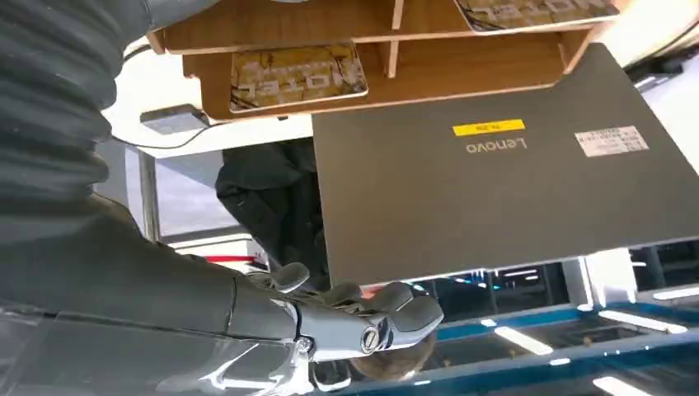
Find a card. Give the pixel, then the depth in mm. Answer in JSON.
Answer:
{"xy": [298, 76], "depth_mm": 143}

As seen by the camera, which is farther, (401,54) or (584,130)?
(584,130)

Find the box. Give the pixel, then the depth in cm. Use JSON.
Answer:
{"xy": [462, 71], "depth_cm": 18.2}

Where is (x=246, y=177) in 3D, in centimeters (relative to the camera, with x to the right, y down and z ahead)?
(-25.5, -5.6, 87.4)

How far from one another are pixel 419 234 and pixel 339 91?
19.4 cm

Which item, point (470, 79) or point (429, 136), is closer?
point (470, 79)

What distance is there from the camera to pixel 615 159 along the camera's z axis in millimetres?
333

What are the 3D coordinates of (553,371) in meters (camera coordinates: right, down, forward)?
(2.030, 1.707, 3.526)

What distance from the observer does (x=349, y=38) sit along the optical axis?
14.9cm

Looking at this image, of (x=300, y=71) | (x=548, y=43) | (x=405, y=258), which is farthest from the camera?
(x=405, y=258)

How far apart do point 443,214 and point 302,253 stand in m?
0.591

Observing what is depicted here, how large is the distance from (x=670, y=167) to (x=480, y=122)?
17.6cm

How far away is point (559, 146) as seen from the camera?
0.342 metres

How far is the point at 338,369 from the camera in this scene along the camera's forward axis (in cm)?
202.8

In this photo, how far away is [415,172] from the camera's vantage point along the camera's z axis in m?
0.334

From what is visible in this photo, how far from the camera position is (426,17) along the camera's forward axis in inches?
5.91

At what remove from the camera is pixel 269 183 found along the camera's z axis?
0.884m

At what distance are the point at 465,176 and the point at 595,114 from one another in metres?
0.161

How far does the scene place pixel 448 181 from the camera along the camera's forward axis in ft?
1.077
